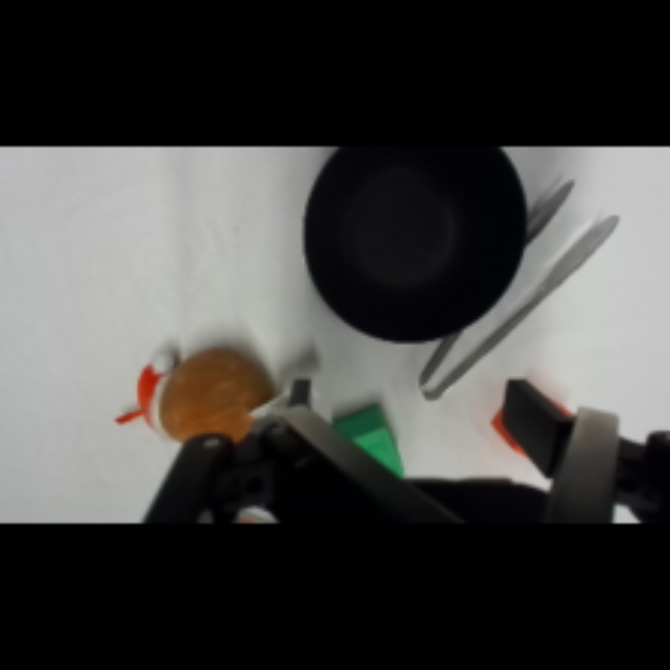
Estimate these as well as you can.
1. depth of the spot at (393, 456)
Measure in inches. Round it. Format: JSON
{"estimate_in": 14}
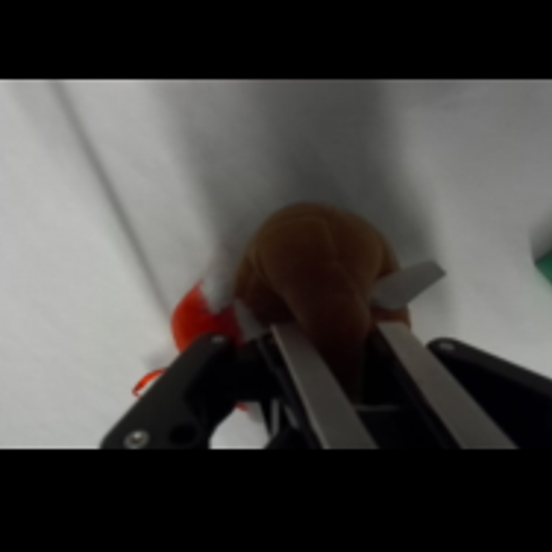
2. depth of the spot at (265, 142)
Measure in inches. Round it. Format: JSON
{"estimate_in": 7}
